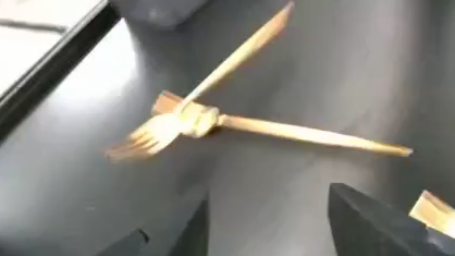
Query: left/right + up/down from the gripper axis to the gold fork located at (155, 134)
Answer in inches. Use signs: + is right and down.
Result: (-3.4, 2.1)
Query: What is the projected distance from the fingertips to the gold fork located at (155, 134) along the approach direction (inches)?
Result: 8.4
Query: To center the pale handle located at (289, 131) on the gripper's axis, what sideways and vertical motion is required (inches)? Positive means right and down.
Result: (1.2, 1.5)
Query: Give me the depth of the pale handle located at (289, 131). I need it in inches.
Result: 11.3
